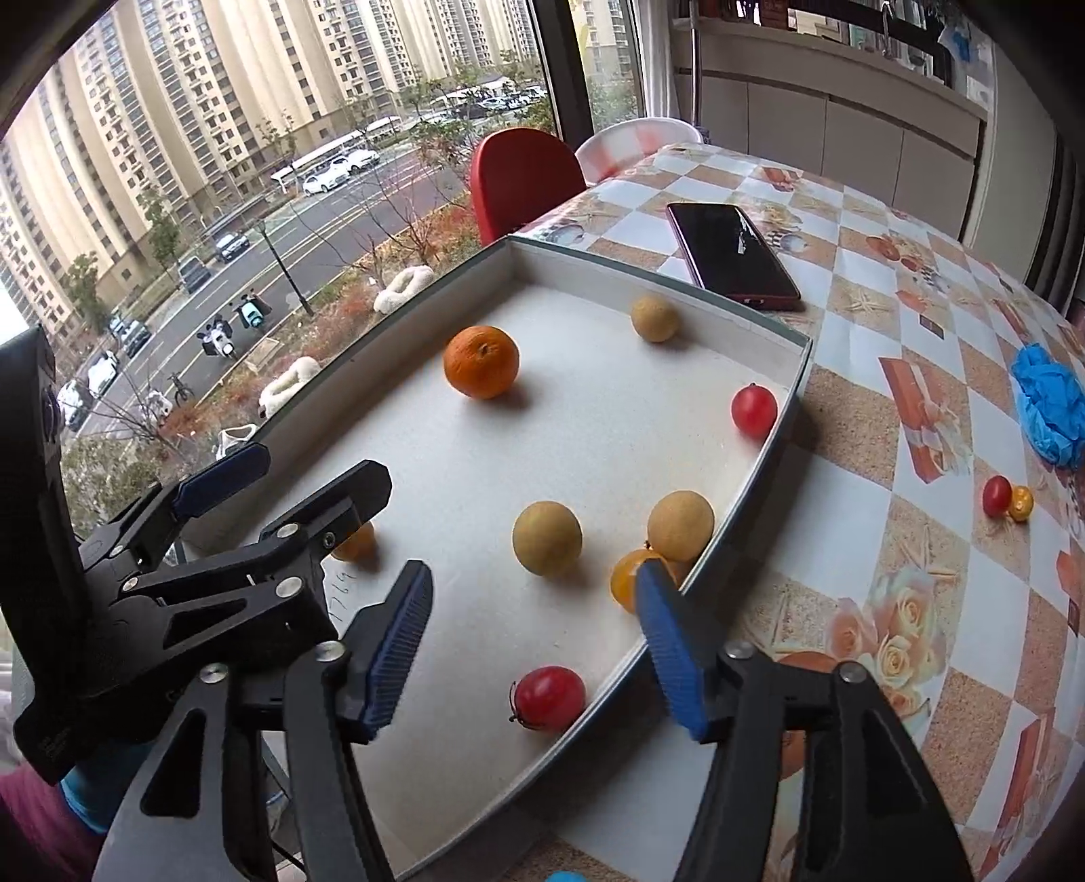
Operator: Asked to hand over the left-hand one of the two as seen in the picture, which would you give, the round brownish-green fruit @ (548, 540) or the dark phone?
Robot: the round brownish-green fruit
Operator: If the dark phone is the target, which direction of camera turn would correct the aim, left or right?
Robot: right
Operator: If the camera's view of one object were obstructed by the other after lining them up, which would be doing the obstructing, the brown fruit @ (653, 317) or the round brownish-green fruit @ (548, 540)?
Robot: the round brownish-green fruit
